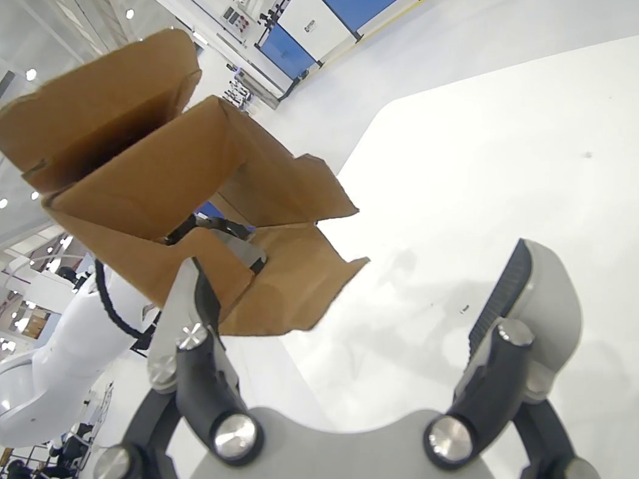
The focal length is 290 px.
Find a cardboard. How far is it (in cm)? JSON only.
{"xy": [104, 139], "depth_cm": 10.4}
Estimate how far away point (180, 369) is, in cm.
7.4
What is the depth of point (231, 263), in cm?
14.6
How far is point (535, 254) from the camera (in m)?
0.084
